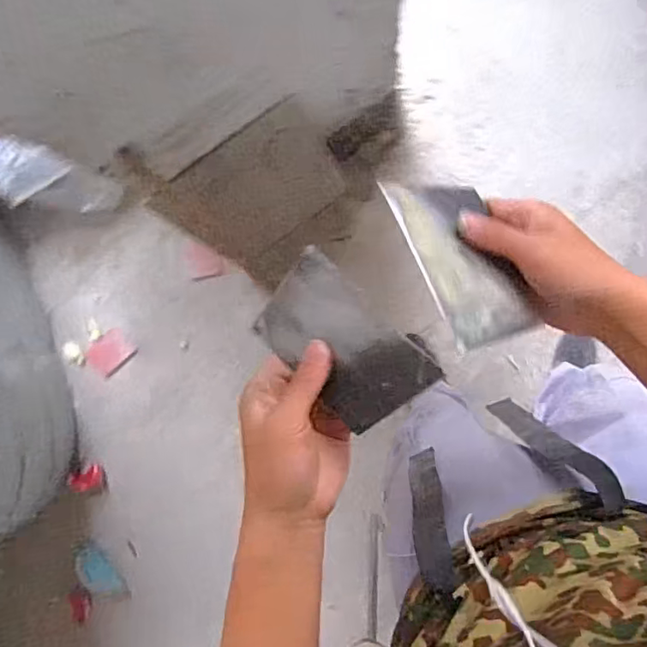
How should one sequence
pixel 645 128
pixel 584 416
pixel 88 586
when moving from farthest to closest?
pixel 88 586, pixel 645 128, pixel 584 416

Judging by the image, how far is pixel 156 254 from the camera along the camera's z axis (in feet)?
4.556

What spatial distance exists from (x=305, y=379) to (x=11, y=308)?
1.141m

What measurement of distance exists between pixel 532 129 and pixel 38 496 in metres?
1.345

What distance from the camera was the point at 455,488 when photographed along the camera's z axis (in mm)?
575

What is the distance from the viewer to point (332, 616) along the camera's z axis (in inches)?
42.53

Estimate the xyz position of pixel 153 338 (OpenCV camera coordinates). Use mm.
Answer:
(-381, 40, 1421)

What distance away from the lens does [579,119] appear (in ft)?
4.234

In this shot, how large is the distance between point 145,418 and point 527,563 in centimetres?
118.6

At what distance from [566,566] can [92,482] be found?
128.5cm

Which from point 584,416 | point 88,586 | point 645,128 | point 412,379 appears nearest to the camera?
point 412,379

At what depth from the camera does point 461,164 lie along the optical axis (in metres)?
1.337

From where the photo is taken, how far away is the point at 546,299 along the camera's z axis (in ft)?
1.299

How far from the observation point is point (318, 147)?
1186 millimetres

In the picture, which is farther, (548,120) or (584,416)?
(548,120)

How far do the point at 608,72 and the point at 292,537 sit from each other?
1.306 m

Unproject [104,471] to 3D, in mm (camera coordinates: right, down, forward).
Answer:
(-504, 357, 1441)

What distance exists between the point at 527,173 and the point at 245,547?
46.95 inches

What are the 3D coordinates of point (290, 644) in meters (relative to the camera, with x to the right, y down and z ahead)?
(-0.020, 0.221, 0.393)

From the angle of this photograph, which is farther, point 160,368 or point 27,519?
point 160,368

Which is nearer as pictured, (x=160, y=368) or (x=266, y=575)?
(x=266, y=575)

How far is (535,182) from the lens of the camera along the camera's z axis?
1.326m

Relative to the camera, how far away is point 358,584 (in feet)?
3.593
